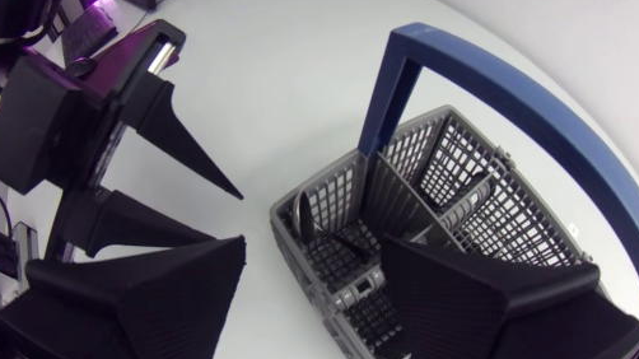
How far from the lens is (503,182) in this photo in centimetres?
17.5

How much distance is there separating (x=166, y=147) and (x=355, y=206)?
15.1 cm

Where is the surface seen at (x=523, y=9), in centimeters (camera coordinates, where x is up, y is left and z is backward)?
(31.5, -38.8, -37.3)

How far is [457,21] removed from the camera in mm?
472

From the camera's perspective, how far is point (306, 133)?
0.335m

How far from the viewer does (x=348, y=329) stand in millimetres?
126

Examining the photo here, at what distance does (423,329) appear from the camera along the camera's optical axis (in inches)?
2.88

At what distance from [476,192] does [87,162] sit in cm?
22.9

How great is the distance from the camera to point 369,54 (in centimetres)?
41.0

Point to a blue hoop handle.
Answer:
(382, 93)

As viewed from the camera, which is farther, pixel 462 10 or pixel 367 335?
pixel 462 10

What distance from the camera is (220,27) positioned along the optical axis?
1.564 feet

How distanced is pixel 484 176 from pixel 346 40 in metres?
0.346

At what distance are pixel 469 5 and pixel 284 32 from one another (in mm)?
400

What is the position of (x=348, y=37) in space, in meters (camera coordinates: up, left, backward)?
(0.233, -0.048, -0.435)

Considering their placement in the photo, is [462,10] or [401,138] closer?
[401,138]

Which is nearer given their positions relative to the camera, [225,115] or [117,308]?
[117,308]

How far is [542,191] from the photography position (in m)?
0.281
